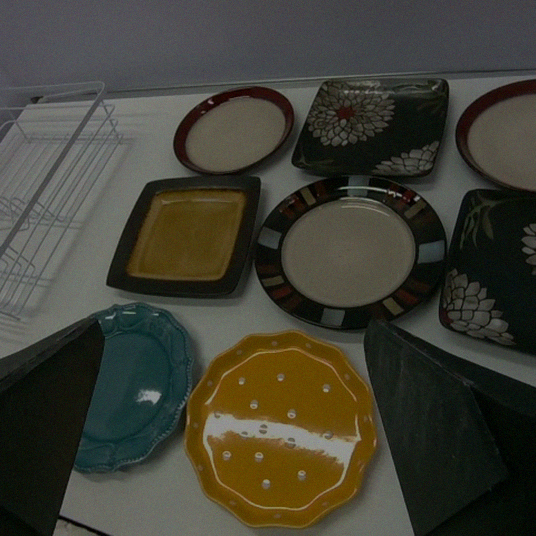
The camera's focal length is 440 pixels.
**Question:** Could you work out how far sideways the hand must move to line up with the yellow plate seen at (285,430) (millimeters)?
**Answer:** Right by 55 millimeters

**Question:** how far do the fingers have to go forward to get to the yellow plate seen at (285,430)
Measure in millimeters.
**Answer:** 87 millimeters

